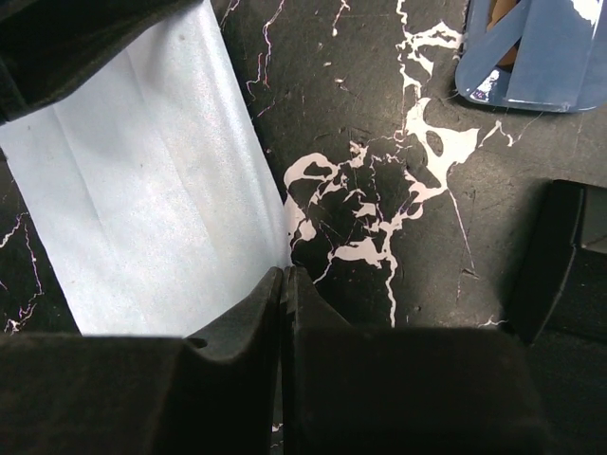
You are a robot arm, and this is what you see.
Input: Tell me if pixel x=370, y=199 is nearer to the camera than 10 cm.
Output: No.
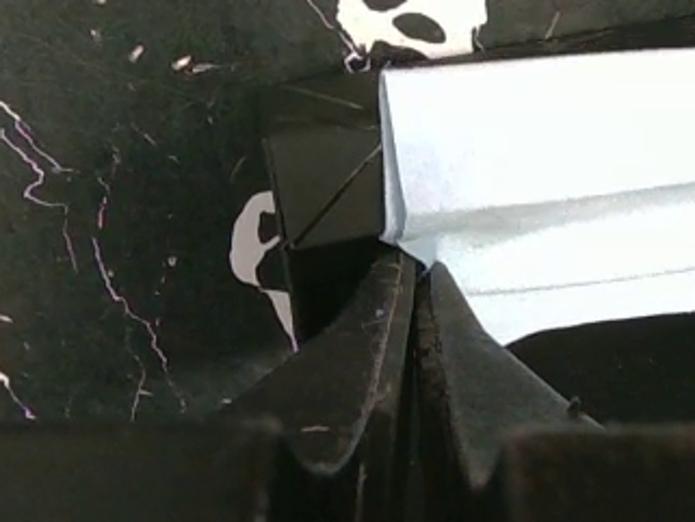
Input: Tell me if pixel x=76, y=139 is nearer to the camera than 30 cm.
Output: Yes.
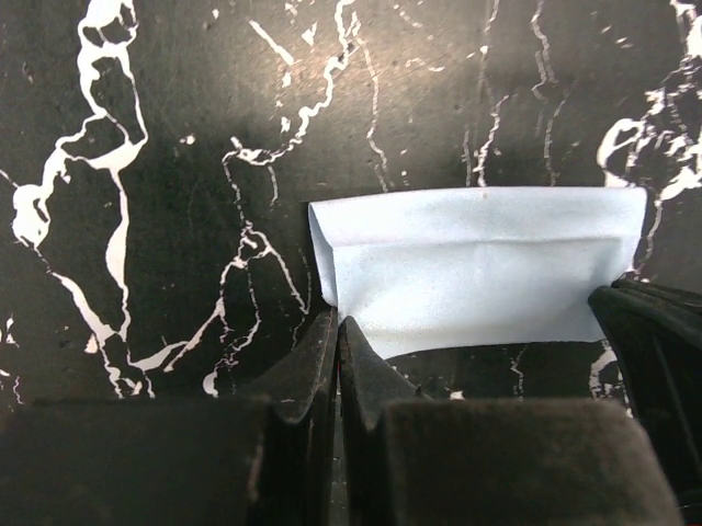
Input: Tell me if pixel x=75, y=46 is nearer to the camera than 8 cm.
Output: No.
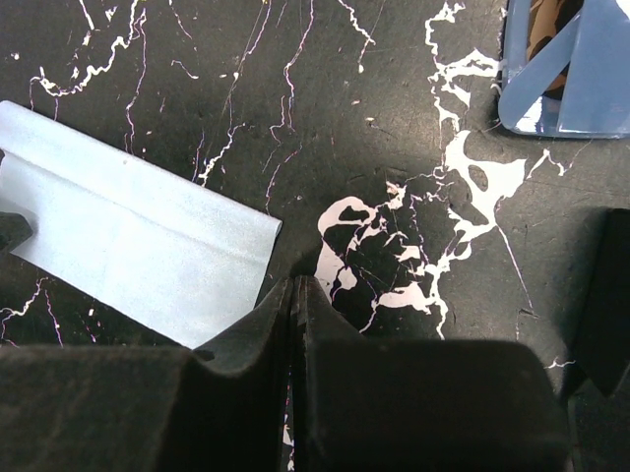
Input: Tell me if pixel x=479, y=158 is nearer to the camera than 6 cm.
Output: No.
